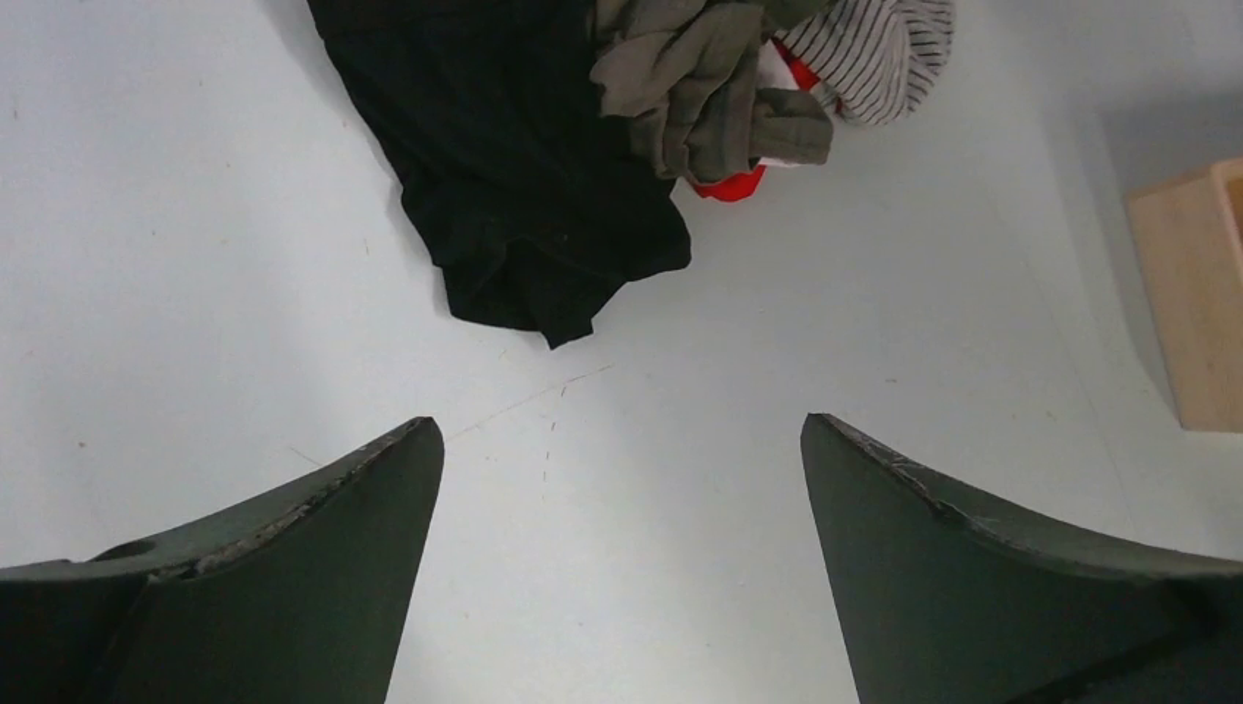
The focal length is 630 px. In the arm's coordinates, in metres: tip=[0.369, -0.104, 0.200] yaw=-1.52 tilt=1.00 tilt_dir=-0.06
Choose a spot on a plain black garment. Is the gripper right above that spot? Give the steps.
Plain black garment: pixel (513, 162)
Where the gripper would land: (566, 430)
Error right in the picture ≈ -0.029 m
Error up in the picture ≈ 0.132 m
Picture right, in the arm's axes = (cos(yaw), sin(yaw)) = (cos(-1.52), sin(-1.52)) = (0.051, -0.999)
Picture up, in the arm's axes = (-sin(yaw), cos(yaw)) = (0.999, 0.051)
Move = error right × picture right + error up × picture up = -0.029 × (0.051, -0.999) + 0.132 × (0.999, 0.051) = (0.130, 0.036) m
New position = tip + move = (0.369, -0.104) + (0.130, 0.036) = (0.499, -0.068) m
Distance to move = √(0.130² + 0.036²) = 0.135 m
Lined up (within 0.02 m)? 0.135 ≥ 0.02, so no
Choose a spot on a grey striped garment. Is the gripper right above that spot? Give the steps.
Grey striped garment: pixel (880, 44)
Where the gripper would land: (566, 430)
Error right in the picture ≈ 0.153 m
Error up in the picture ≈ 0.192 m
Picture right, in the arm's axes = (cos(yaw), sin(yaw)) = (cos(-1.52), sin(-1.52)) = (0.051, -0.999)
Picture up, in the arm's axes = (-sin(yaw), cos(yaw)) = (0.999, 0.051)
Move = error right × picture right + error up × picture up = 0.153 × (0.051, -0.999) + 0.192 × (0.999, 0.051) = (0.200, -0.143) m
New position = tip + move = (0.369, -0.104) + (0.200, -0.143) = (0.569, -0.247) m
Distance to move = √(0.200² + (-0.143)²) = 0.246 m
Lined up (within 0.02 m)? 0.246 ≥ 0.02, so no
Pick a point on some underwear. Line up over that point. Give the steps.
Underwear: pixel (704, 88)
Where the gripper would land: (566, 430)
Error right in the picture ≈ 0.055 m
Error up in the picture ≈ 0.150 m
Picture right, in the arm's axes = (cos(yaw), sin(yaw)) = (cos(-1.52), sin(-1.52)) = (0.051, -0.999)
Picture up, in the arm's axes = (-sin(yaw), cos(yaw)) = (0.999, 0.051)
Move = error right × picture right + error up × picture up = 0.055 × (0.051, -0.999) + 0.150 × (0.999, 0.051) = (0.153, -0.047) m
New position = tip + move = (0.369, -0.104) + (0.153, -0.047) = (0.522, -0.151) m
Distance to move = √(0.153² + (-0.047)²) = 0.160 m
Lined up already (within 0.02 m)? 0.160 ≥ 0.02, so no
